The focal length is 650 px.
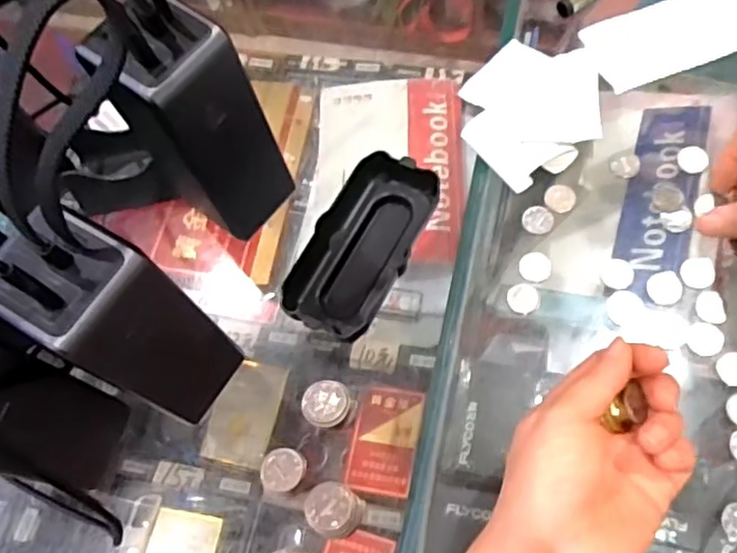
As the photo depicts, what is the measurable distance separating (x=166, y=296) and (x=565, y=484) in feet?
0.602

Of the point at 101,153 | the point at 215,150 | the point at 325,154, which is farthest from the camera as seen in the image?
the point at 325,154

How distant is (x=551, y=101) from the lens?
40.9cm

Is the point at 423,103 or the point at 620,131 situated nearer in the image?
the point at 620,131

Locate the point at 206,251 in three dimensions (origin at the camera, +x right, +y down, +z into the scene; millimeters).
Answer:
(-143, -20, 604)

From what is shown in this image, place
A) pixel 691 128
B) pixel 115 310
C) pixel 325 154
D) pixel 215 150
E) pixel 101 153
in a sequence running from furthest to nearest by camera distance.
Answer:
pixel 325 154
pixel 691 128
pixel 101 153
pixel 215 150
pixel 115 310

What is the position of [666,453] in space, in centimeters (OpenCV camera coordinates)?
(13.3, 7.9, 27.5)

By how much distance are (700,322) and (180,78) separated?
0.286 meters

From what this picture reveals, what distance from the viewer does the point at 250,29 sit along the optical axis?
1713mm

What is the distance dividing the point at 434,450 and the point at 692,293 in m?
0.167

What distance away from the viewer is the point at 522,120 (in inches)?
15.65

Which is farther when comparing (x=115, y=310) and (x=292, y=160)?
(x=292, y=160)

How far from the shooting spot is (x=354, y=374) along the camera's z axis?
555 mm

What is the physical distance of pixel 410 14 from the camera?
157.0cm

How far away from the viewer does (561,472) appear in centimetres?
25.8

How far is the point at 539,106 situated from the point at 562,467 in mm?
236

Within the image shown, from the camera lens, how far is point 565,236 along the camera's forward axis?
522mm

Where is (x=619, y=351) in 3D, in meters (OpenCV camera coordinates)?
(0.119, 0.036, 0.296)

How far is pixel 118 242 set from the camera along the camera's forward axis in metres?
0.259

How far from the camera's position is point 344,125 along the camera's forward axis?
0.632 m

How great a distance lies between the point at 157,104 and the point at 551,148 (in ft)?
0.722

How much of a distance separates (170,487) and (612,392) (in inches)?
15.47

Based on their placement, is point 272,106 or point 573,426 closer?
point 573,426
